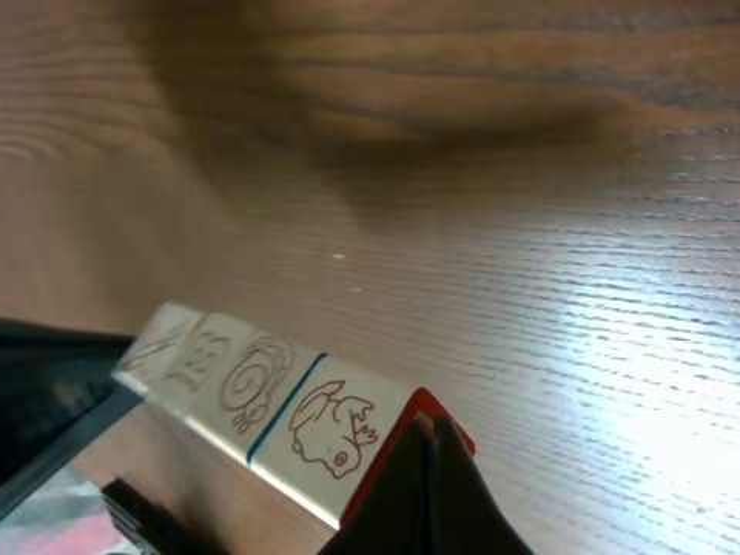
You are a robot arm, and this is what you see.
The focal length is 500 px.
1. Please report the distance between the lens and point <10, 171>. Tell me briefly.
Somewhere near 50.2 cm.
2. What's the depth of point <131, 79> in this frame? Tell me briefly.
It's about 30.5 cm away.
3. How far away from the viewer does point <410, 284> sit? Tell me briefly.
Its depth is about 21.4 cm.
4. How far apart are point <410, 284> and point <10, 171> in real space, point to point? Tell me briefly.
Close to 47.0 cm.
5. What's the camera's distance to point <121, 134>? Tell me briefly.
Roughly 33.6 cm from the viewpoint.
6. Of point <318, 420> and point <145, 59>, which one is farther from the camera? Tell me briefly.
Point <145, 59> lies farther out.
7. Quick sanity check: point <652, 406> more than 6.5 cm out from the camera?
yes
